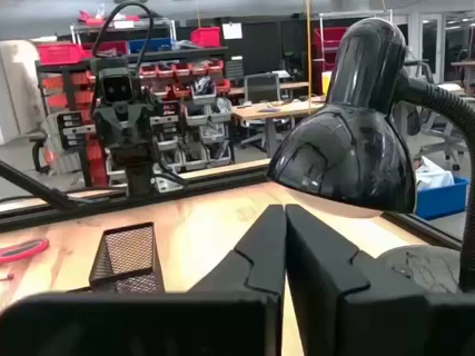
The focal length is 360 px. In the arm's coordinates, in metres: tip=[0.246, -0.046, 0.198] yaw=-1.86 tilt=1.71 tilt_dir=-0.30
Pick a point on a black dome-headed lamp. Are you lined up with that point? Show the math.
Black dome-headed lamp: pixel (340, 160)
Where the gripper would land, going straight down: below the picture
Offset right in the picture: about 0.053 m
Offset up in the picture: about 0.147 m
Picture right, in the arm's axes = (cos(yaw), sin(yaw)) = (cos(-1.86), sin(-1.86)) = (-0.285, -0.958)
Picture up, in the arm's axes = (-sin(yaw), cos(yaw)) = (0.958, -0.285)
Move = offset right * picture right + offset up * picture up = 0.053 * (-0.285, -0.958) + 0.147 * (0.958, -0.285) = (0.126, -0.093) m
Target = tip + move = (0.246, -0.046) + (0.126, -0.093) = (0.372, -0.139) m
Length of the move = sqrt(0.126^2 + (-0.093)^2) = 0.157 m
Lined up (within 0.02 m)? 0.157 >= 0.02, so no
